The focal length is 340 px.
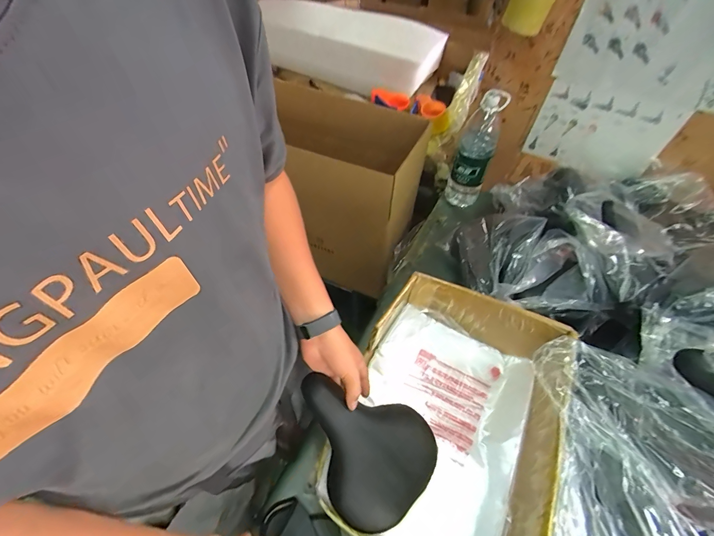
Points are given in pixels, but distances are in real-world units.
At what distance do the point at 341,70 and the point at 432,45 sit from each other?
34.2 cm

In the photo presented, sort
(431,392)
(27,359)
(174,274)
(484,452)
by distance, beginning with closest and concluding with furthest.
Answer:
(27,359)
(174,274)
(484,452)
(431,392)

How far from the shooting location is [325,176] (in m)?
1.083

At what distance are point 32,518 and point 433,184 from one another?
117.3 centimetres

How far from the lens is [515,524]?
19.75 inches

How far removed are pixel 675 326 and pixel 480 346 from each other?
0.315 metres

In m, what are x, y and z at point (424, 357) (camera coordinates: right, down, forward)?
(0.142, 0.188, 0.727)

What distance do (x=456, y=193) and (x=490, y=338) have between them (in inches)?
21.41

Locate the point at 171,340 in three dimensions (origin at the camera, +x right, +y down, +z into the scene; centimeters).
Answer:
(-13.4, 5.3, 25.0)

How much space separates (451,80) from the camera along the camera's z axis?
135.3 centimetres

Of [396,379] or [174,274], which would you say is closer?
[174,274]

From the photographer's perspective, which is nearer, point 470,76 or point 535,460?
point 535,460

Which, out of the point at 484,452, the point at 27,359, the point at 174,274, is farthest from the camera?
the point at 484,452

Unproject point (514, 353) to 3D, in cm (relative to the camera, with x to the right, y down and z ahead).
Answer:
(32.2, 17.4, 70.2)

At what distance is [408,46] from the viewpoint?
3.969ft

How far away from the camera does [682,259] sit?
2.094 feet

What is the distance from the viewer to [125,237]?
0.190 m

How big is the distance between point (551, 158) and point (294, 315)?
82.3 centimetres

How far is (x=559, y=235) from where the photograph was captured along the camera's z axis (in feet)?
2.065

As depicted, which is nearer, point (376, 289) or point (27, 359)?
point (27, 359)

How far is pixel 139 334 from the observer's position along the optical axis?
8.81 inches

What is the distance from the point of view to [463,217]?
1.016 m

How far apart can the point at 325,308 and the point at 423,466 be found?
10.92 inches
